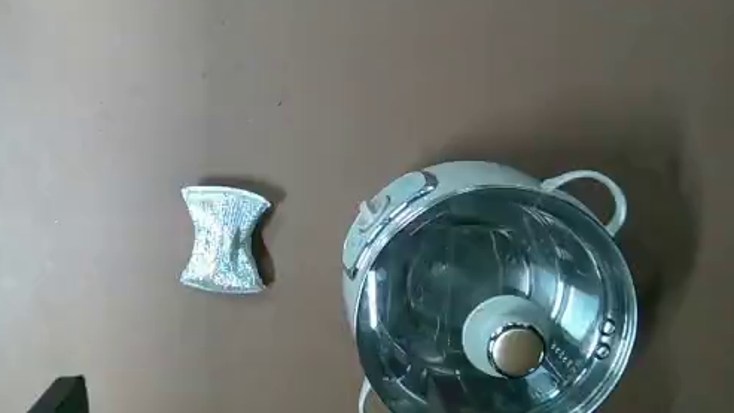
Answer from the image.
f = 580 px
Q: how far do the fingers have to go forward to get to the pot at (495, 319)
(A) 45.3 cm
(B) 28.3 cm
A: (B)
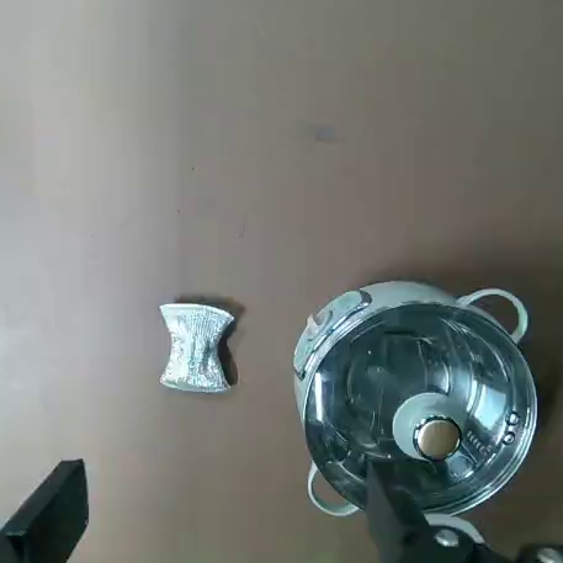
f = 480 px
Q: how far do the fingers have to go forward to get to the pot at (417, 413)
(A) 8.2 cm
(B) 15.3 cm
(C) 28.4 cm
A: (C)
